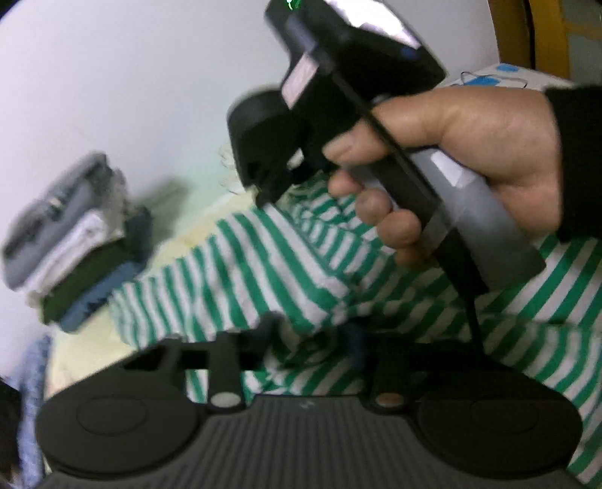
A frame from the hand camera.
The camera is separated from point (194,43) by 39.4 cm.
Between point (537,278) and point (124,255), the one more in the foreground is point (537,278).
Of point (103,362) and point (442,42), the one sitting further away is point (442,42).
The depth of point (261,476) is 3.7 cm.
